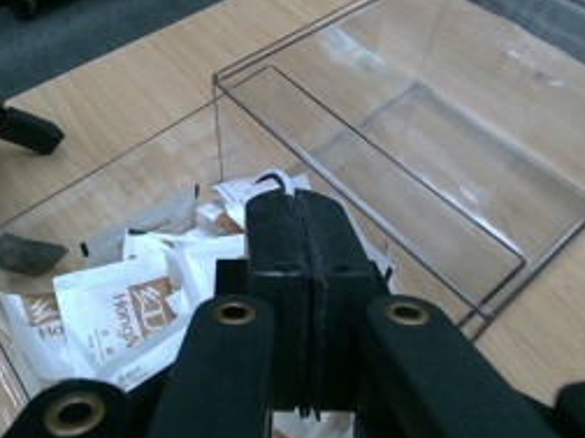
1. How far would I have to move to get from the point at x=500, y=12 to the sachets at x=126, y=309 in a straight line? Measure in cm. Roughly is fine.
27
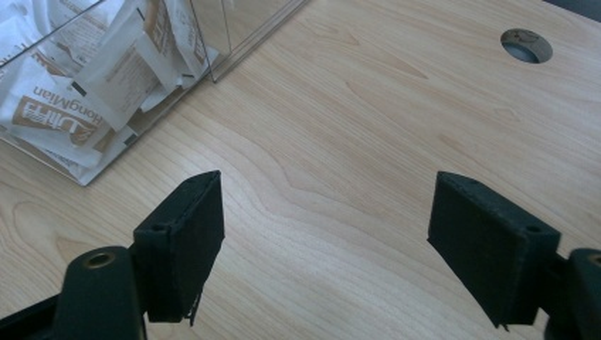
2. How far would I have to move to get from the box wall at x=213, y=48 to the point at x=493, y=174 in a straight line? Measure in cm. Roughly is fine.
25
